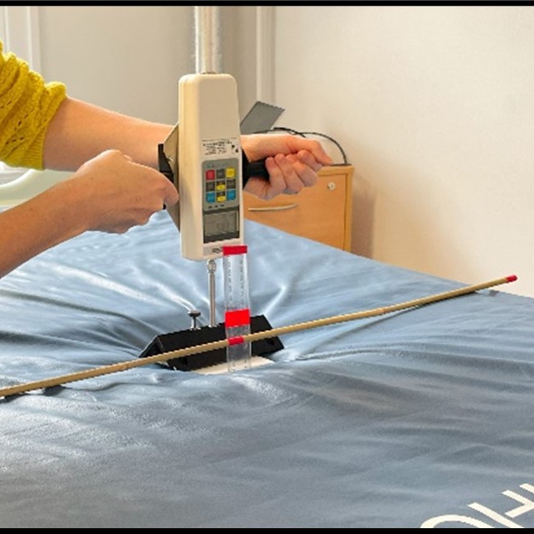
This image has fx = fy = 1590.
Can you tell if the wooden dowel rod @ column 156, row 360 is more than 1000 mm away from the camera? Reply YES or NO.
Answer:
YES
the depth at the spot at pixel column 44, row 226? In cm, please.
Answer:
161.9 cm
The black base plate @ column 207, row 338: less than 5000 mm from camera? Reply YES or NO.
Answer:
YES
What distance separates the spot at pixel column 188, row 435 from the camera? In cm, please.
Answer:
162.3 cm
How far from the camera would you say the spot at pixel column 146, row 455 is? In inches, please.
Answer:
62.1 in
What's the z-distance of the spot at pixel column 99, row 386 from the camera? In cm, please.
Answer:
178.0 cm
